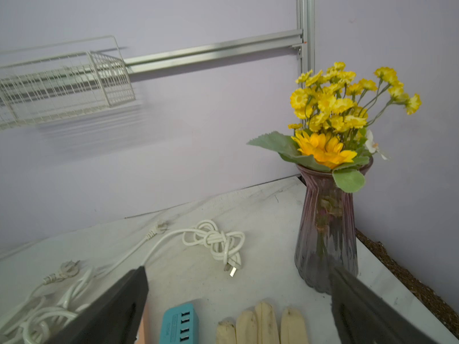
Input: Say the move that gets the fingers lined up with the blue power strip at 181,321. Roughly is fine.
Output: 3 in left; 9 in down
Input: How far off is the dark vase at 326,240 from whoever took this picture? Roughly is fine.
Output: 12 in
Input: Tell me the sideways distance I'd have to cover to line up with the dark vase at 326,240. Roughly is fine.
Output: 5 in right
Input: How much approach distance remains between the fingertips and the blue power strip at 181,321? Roughly is fine.
Output: 4 in
